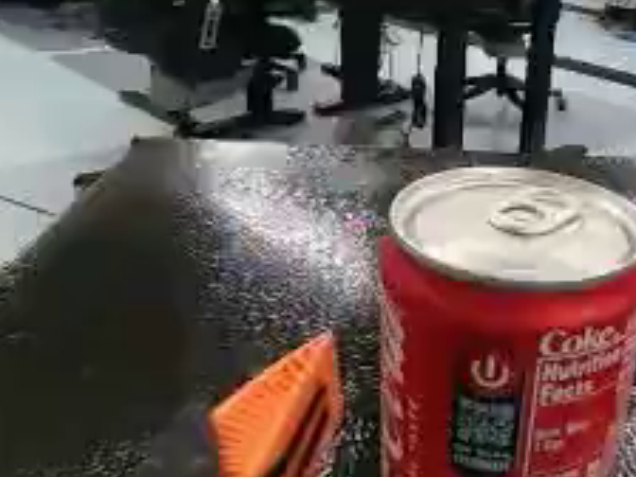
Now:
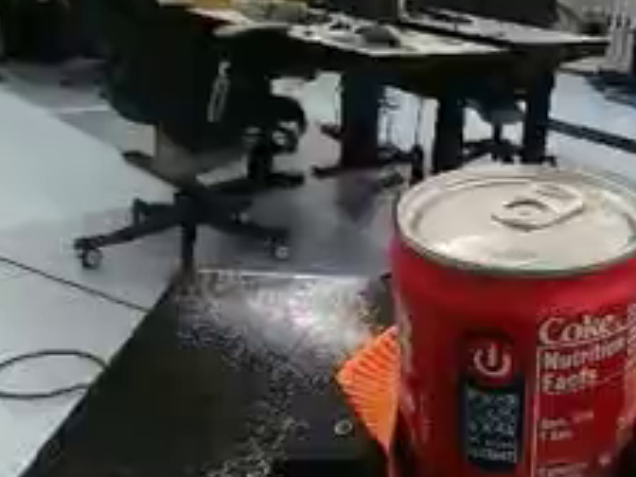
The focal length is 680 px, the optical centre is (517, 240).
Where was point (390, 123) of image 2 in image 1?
[391, 61]
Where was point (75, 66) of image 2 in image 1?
[68, 10]
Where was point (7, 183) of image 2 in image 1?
[3, 124]
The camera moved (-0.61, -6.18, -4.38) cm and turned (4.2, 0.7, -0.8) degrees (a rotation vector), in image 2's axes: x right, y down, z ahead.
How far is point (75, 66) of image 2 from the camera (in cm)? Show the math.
Match in image 1: (68, 10)
Lens distortion: small
Corrected for the turn = (68, 10) rotated by (-4.2, -0.7, 0.8) degrees = (69, 57)
Parallax in y = 57 - 66 = -9 px, too small to triangulate
Depth ~ 477.0 cm
